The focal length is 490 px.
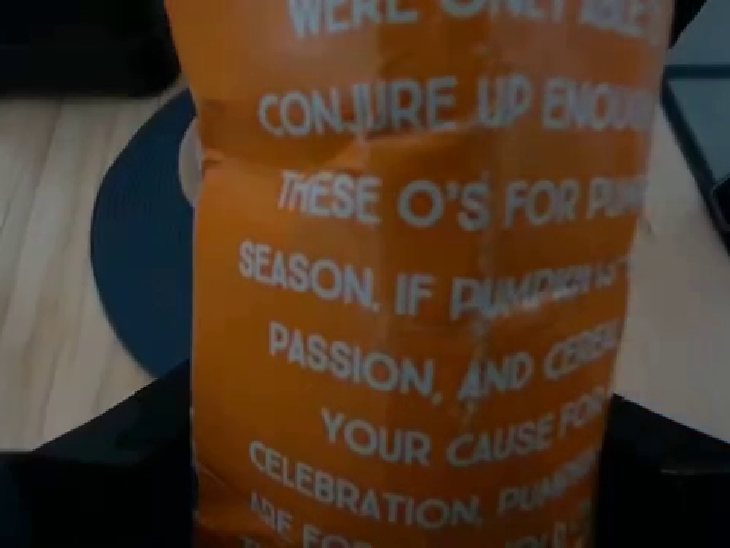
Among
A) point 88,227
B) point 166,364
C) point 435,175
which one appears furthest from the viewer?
point 88,227

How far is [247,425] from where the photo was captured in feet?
0.196

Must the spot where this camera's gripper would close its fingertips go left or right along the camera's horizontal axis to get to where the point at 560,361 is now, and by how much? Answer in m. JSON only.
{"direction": "right", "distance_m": 0.021}

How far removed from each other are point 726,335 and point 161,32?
0.542m

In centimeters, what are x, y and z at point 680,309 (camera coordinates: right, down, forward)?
(25.3, 2.9, 41.5)

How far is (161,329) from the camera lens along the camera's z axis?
1.175 ft

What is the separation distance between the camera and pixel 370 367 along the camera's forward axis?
53 mm

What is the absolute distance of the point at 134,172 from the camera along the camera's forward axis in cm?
42.6

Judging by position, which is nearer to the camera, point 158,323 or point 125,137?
point 158,323

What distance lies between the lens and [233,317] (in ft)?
0.194

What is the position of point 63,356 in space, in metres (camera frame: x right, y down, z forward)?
(-0.223, 0.061, 0.344)

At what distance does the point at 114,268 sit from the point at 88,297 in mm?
30

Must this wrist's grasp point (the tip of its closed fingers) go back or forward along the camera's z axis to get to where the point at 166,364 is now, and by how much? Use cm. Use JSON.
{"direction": "forward", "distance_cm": 23.5}

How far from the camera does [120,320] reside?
0.358 meters

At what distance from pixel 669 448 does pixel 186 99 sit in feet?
1.638

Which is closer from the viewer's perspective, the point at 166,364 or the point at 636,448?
the point at 636,448

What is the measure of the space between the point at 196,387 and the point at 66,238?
39.9cm

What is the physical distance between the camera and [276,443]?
58 millimetres

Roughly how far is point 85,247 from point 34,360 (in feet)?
0.323

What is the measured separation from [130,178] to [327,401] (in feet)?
1.418

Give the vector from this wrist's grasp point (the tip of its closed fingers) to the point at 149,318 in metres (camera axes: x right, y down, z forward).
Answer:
(-0.165, 0.014, 0.252)

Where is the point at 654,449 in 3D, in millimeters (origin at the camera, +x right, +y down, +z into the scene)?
(36, 22, 64)

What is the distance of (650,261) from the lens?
0.434 m

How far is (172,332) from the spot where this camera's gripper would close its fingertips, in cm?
28.9

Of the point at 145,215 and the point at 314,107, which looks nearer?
the point at 314,107

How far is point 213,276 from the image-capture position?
0.060 meters

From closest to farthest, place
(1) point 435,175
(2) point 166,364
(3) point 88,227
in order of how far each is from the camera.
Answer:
(1) point 435,175
(2) point 166,364
(3) point 88,227
